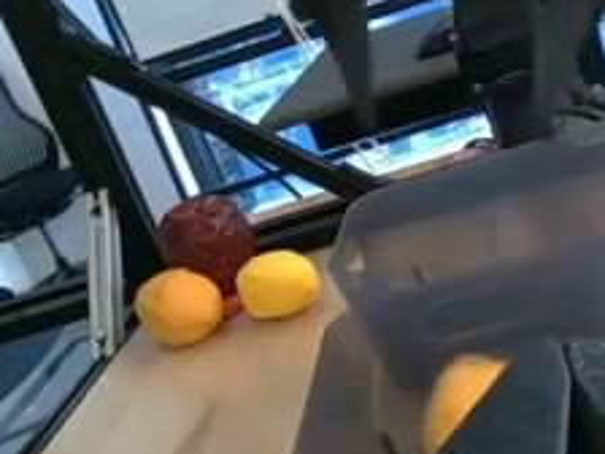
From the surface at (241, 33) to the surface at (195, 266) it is 2.724 m.
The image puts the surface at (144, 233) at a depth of 0.807 m.
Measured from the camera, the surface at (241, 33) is 3.335 m away.
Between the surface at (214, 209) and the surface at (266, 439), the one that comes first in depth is the surface at (266, 439).
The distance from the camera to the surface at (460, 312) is 0.419 m.
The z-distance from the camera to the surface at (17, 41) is 0.758 m.
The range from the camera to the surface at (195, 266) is 0.715 m.
